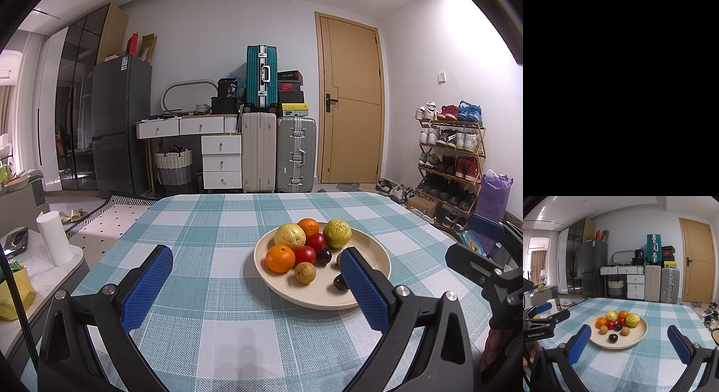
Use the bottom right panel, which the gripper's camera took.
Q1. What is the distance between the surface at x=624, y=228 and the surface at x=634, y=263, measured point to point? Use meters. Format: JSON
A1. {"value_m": 1.19}

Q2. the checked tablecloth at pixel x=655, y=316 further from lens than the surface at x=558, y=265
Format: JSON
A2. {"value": false}

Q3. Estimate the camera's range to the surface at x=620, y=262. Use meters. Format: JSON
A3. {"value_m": 2.27}

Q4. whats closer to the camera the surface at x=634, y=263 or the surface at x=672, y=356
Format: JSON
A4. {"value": "surface at x=672, y=356"}

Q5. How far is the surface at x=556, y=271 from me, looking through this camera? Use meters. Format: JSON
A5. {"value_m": 2.80}

